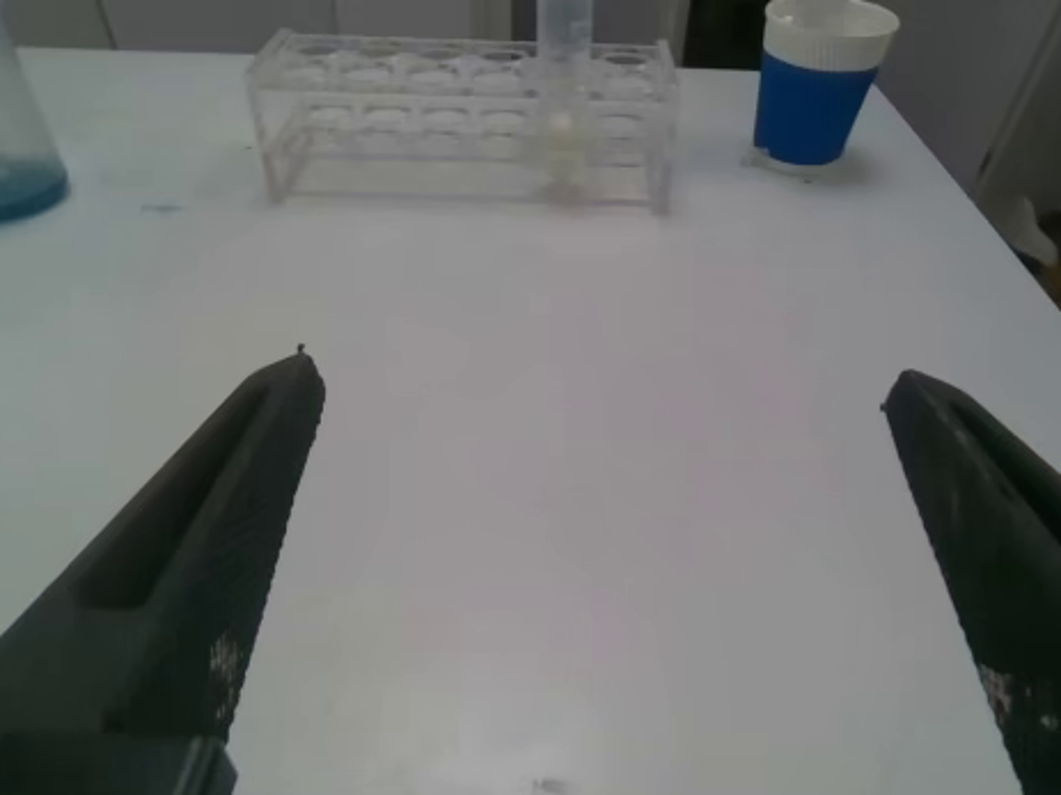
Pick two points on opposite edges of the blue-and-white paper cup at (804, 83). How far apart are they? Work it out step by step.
Physical span ≈ 6.2 cm
Endpoints: (762, 79), (867, 89)
Span in the image = sqrt((867 - 762)^2 + (89 - 79)^2) = 105 px
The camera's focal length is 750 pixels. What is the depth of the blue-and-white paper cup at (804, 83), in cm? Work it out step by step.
Distance from the camera = focal length * physical span / span in the image = 750 * 6.2 / 105 = 44.3 cm
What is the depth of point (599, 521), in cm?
28.0
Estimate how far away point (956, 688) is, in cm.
23.6
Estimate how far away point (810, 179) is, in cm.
47.8
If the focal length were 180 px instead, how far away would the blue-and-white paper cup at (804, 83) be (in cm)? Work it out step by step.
Distance from the camera = focal length * physical span / span in the image = 180 * 6.2 / 105 = 10.6 cm
